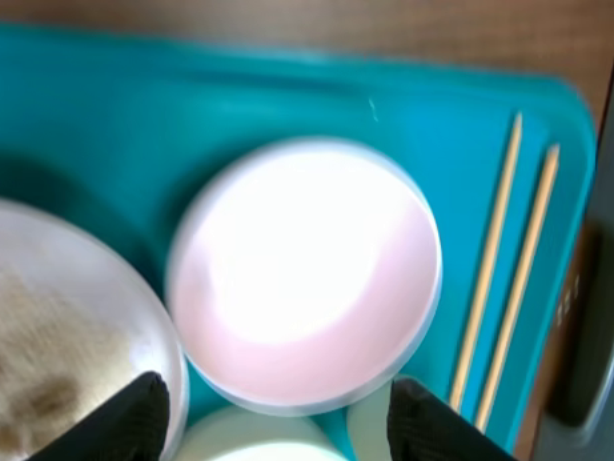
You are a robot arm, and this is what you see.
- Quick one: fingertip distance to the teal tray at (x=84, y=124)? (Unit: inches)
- 5.9 in
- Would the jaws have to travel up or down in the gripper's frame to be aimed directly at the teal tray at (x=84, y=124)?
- up
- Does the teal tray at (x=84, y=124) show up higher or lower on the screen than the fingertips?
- higher
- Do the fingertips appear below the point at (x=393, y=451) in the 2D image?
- no
